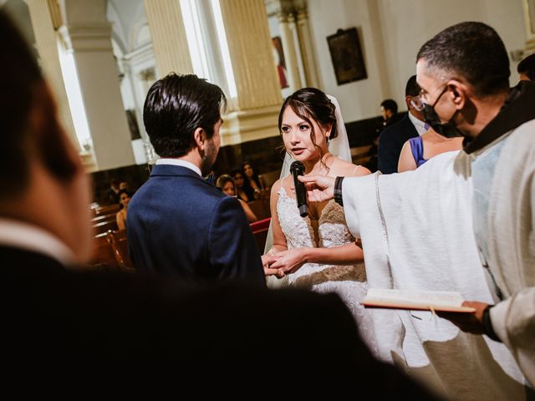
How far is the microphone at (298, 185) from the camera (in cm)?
251.4
